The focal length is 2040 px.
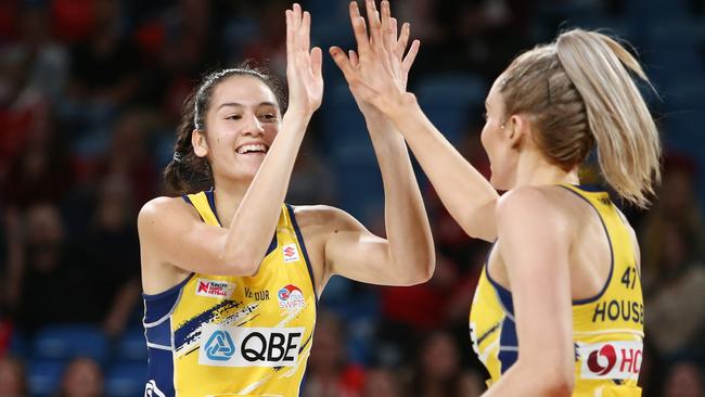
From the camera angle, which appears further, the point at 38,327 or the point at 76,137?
the point at 76,137

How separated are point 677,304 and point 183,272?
7.32 meters

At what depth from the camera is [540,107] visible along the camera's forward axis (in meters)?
5.23

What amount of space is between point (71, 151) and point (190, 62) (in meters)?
1.56

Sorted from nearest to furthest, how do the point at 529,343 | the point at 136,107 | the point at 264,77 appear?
the point at 529,343 → the point at 264,77 → the point at 136,107

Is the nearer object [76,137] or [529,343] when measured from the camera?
[529,343]

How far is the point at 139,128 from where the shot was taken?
17694 millimetres

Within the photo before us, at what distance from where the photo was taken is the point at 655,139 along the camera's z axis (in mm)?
5171

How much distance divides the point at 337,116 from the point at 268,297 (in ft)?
37.6

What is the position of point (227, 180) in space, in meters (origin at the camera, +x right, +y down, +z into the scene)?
(-0.44, -0.06, 7.23)

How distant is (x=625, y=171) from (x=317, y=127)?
1244 cm

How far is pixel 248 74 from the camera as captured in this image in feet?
23.9

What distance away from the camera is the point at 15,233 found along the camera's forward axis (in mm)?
16309

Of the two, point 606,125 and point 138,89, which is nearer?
point 606,125

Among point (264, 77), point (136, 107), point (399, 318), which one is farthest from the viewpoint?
point (136, 107)

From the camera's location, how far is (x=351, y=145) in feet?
57.6

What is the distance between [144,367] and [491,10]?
5.04 meters

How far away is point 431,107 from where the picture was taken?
17.4 meters

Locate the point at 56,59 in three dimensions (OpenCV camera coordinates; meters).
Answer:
(-2.82, -1.33, 19.42)

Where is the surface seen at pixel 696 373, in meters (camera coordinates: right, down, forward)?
(2.12, 1.08, 12.56)

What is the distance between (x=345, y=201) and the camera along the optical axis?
17.1m

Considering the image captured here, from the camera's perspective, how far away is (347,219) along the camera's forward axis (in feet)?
24.3

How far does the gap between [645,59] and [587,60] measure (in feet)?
40.1
